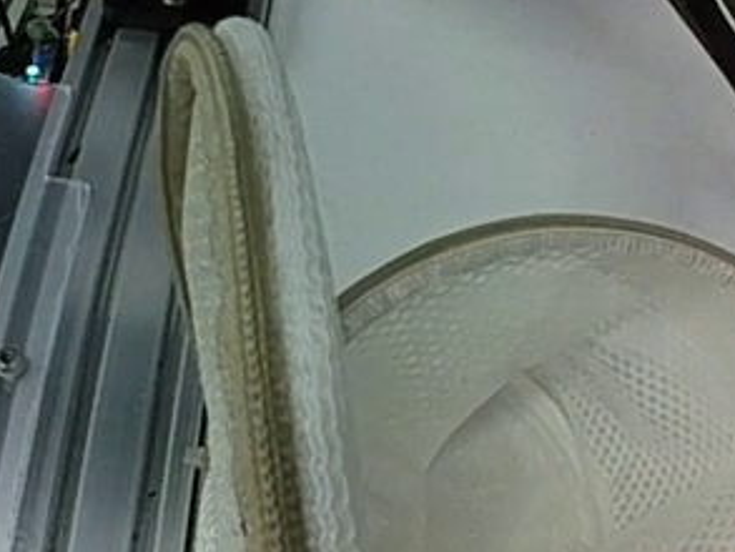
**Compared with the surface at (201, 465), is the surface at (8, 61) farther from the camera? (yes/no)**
Yes.

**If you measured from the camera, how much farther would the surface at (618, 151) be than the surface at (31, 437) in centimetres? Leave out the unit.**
14

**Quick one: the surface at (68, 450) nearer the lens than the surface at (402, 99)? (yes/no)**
Yes.

